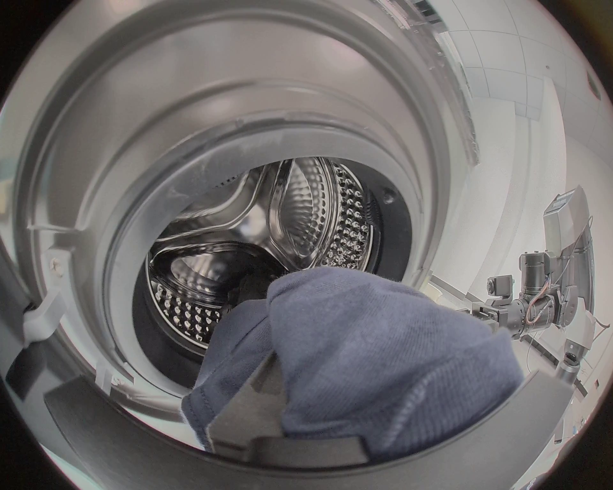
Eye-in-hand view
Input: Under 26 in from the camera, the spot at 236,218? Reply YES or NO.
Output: YES
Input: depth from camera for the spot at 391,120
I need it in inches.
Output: approx. 4 in
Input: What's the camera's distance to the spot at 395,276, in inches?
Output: approx. 8 in
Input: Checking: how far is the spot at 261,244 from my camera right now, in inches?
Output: approx. 15 in
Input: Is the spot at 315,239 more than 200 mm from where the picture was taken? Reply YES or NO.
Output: YES
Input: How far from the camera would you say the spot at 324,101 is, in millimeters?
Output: approx. 66 mm
